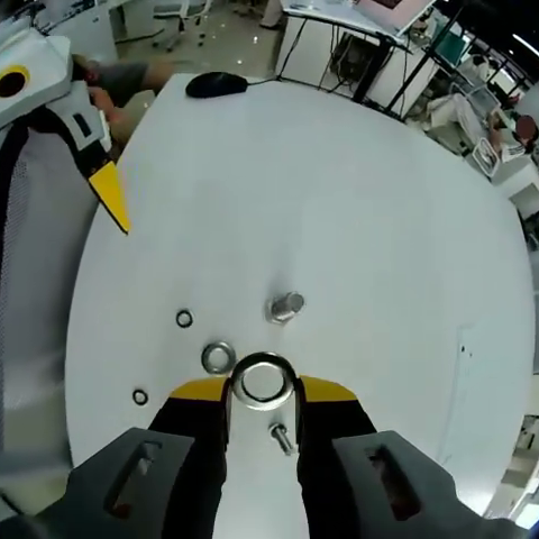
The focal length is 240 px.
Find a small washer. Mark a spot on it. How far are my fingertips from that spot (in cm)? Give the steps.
Where the fingertips would meet: pixel (261, 383), depth ≈ 12.5 cm
Small washer: pixel (217, 347), depth ≈ 23.1 cm
Forward = object depth - fingertip depth = 23.1 - 12.5 = 10.6 cm
Right of the fingertips ≈ -4.1 cm
Down from the fingertips ≈ 1.2 cm
Total distance = √(forward² + right² + down²) = √(10.6² + (-4.1)² + 1.2²) = 11.4 cm
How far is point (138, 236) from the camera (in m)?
0.250
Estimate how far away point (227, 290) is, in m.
0.247
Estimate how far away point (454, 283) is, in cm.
29.0
